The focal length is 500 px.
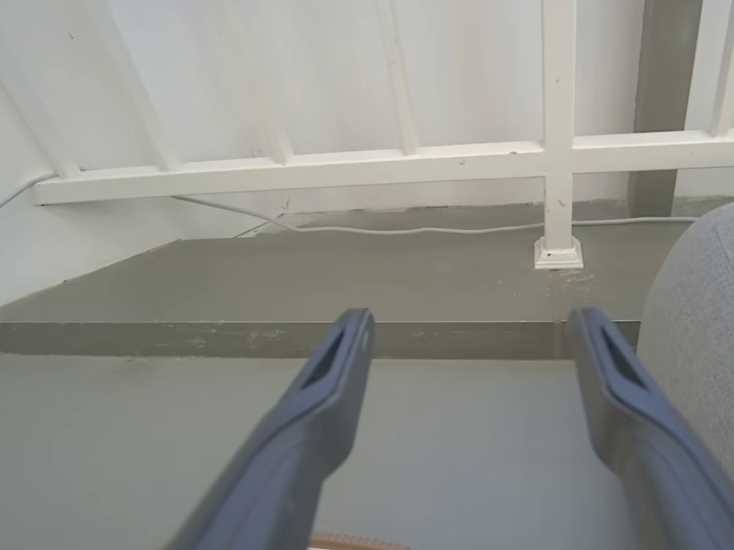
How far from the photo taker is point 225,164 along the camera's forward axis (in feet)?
2.60

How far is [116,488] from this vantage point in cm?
67.6

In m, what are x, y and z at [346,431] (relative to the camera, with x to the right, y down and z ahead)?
(-0.003, 0.028, 0.089)

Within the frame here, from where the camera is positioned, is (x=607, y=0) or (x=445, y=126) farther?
(x=445, y=126)

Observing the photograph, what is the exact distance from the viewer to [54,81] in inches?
33.11

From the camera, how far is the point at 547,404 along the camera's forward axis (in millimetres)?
604

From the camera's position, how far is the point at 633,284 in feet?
2.10

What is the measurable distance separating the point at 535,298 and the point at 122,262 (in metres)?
0.77

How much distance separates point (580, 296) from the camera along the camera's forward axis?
2.114 ft

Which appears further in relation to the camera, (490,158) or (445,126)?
(445,126)

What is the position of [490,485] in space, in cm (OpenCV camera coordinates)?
(13.8, 23.8, 54.0)

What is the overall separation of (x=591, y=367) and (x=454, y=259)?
709 mm

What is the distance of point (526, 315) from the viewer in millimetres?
640

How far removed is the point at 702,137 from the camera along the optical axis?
0.56 m

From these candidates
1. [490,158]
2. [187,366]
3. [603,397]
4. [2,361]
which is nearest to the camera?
[603,397]

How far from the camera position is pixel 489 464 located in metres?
0.56

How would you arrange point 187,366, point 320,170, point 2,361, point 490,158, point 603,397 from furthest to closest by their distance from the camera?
point 2,361
point 187,366
point 320,170
point 490,158
point 603,397

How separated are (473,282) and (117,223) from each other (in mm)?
672

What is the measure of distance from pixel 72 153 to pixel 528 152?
0.72 meters

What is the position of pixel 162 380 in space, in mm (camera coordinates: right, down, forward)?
(-310, 163, 822)

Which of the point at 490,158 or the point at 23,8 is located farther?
the point at 23,8

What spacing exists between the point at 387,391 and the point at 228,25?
510mm

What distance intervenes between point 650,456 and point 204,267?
3.035ft
